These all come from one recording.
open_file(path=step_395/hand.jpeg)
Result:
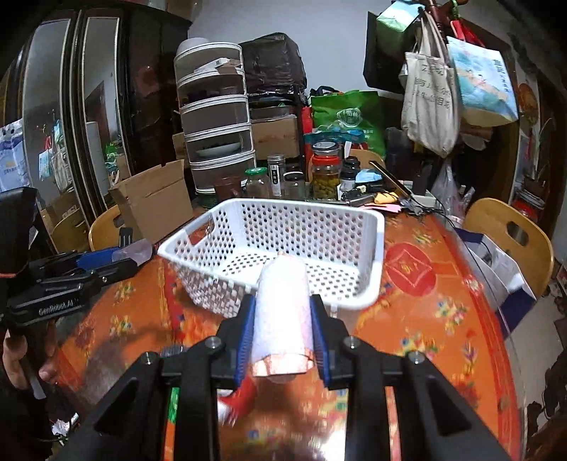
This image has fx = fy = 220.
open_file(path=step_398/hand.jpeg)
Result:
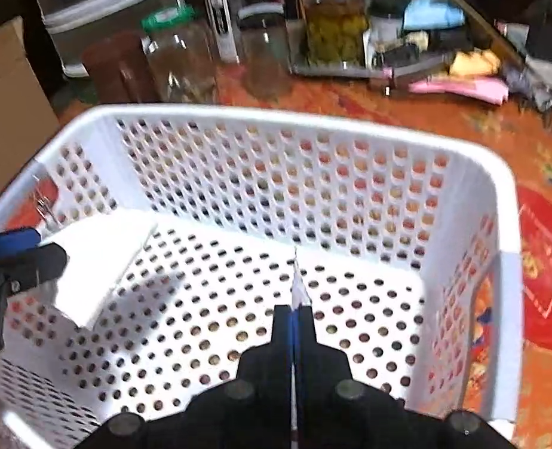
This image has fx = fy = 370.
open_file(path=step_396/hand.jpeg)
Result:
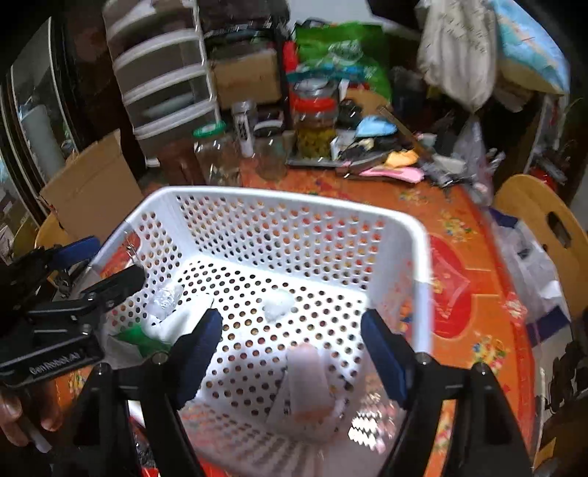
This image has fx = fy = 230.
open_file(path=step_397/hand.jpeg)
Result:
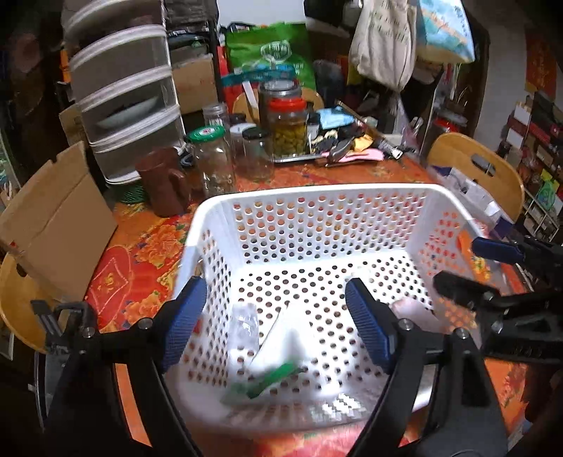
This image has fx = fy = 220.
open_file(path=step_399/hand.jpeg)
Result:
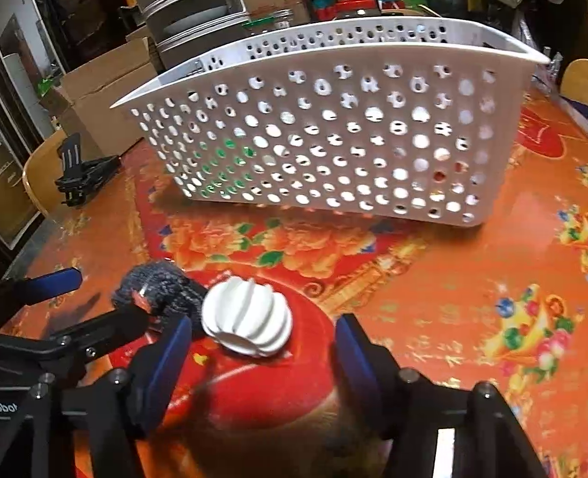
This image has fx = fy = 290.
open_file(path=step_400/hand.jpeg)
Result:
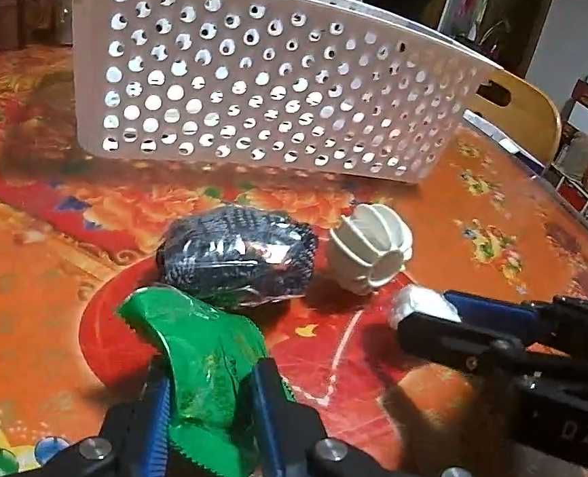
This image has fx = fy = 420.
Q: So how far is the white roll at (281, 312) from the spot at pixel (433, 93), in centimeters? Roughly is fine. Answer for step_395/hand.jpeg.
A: I'd say 92 centimeters.
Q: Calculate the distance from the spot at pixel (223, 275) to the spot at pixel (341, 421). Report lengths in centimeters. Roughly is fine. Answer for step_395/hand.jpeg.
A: Around 23 centimeters, point to point.
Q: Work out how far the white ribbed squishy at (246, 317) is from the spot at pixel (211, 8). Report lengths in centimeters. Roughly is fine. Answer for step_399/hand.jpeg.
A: It comes to 69 centimeters.
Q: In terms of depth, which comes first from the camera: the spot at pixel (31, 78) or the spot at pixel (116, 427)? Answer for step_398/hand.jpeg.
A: The spot at pixel (116, 427), by the look of it.
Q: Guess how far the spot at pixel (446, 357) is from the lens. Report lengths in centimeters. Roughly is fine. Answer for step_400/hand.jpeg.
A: 18 centimeters or so.
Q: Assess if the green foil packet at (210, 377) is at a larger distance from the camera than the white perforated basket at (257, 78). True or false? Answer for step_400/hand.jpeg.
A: false
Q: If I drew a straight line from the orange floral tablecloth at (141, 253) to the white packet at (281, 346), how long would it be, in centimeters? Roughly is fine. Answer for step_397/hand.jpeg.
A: Around 32 centimeters, point to point.
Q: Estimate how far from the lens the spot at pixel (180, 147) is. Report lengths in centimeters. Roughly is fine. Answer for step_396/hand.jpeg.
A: I'd estimate 41 centimeters.
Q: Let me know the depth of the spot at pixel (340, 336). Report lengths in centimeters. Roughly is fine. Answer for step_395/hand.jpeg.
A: The camera is 8 centimeters from the spot at pixel (340, 336).
